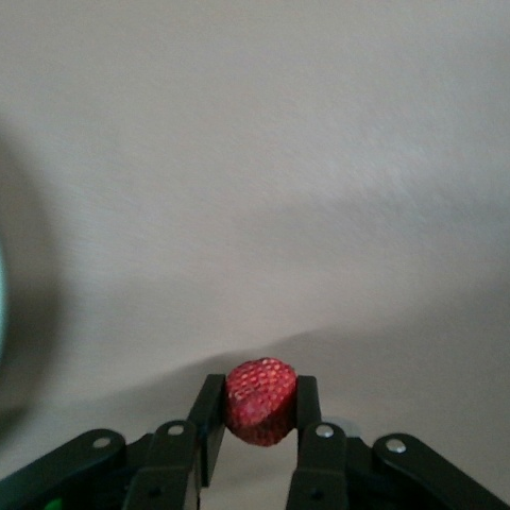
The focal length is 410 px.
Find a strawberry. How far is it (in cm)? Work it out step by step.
Position in the image: (258, 400)
Opposite edges: (257, 445), (263, 358)
Size in pixels = √((263 - 257)² + (445 - 358)²) = 87 px
Real size ≈ 3.0 cm
Distance = focal length · real size / size in pixels = 410 · 3.0 / 87 = 14.1 cm
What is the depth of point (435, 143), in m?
0.19
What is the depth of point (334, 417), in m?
0.19
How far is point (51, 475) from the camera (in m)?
0.10
